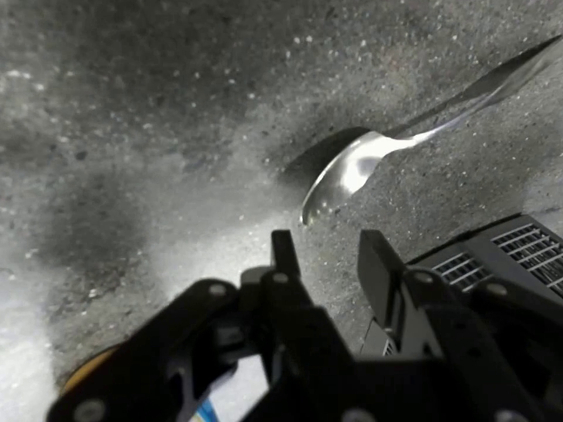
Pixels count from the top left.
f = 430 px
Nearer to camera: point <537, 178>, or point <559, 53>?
Point <559, 53>
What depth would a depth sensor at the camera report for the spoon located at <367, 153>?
217 mm
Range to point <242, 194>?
196 mm
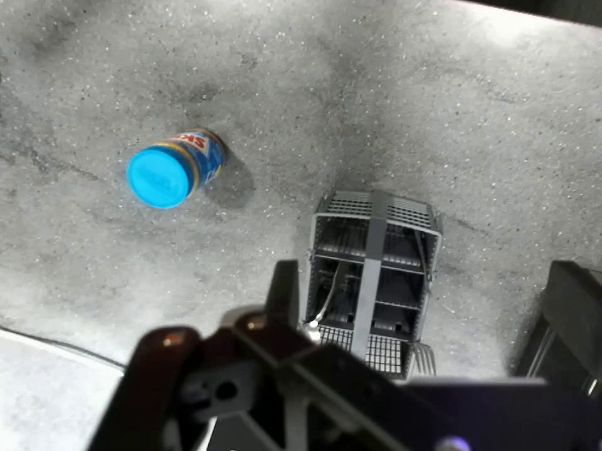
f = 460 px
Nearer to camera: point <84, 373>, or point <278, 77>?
Point <278, 77>
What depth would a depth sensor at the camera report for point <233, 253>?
718 mm
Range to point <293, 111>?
619 mm
